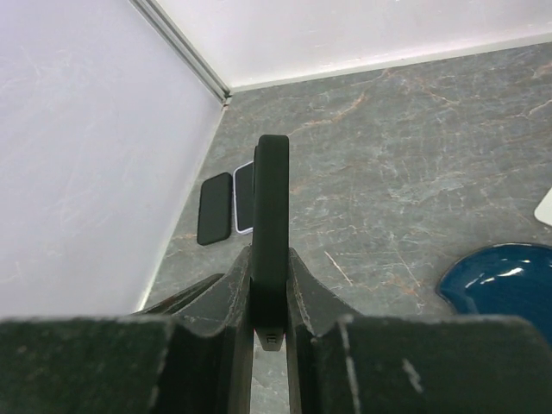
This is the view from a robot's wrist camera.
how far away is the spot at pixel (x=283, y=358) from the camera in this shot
47.4 cm
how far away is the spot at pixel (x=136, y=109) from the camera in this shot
69.9 cm
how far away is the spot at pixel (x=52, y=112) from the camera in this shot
57.0 cm
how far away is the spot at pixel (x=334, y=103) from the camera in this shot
64.7 cm
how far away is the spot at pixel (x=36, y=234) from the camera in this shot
56.3 cm
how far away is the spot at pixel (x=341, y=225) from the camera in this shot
52.3 cm
